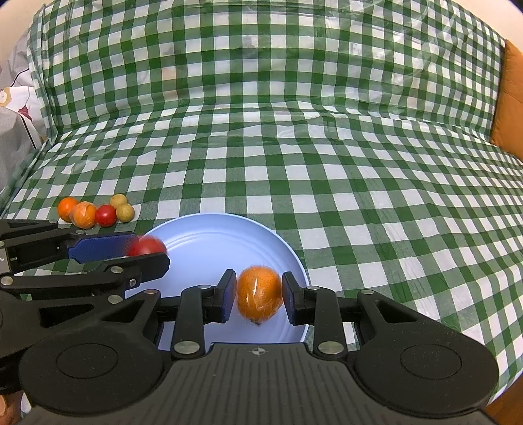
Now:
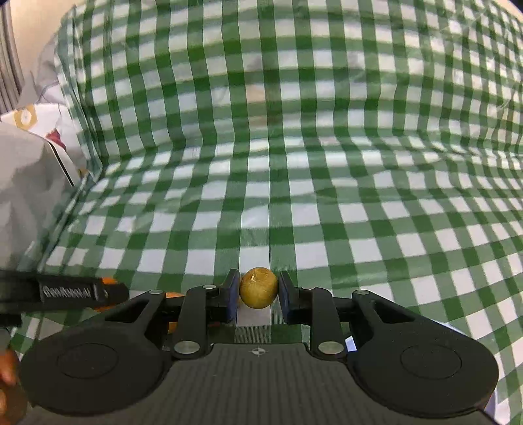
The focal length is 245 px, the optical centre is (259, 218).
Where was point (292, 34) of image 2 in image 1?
[198, 26]
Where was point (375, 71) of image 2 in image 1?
[266, 48]
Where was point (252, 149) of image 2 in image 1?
[162, 116]
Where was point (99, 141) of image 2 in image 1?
[56, 114]
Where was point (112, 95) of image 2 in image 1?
[67, 79]
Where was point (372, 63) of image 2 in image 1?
[265, 42]
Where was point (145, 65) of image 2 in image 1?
[92, 55]
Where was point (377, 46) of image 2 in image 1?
[271, 28]
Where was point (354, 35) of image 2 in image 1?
[251, 21]
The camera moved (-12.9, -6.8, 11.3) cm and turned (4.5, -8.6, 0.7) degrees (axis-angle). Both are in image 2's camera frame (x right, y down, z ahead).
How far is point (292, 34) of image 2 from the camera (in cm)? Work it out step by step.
Same point in image 1: (198, 26)
Lens distortion: too large to triangulate
Depth ≈ 32.1 cm
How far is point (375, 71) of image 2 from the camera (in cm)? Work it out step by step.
Same point in image 1: (266, 48)
Lens distortion: too large to triangulate
Depth ≈ 34.4 cm
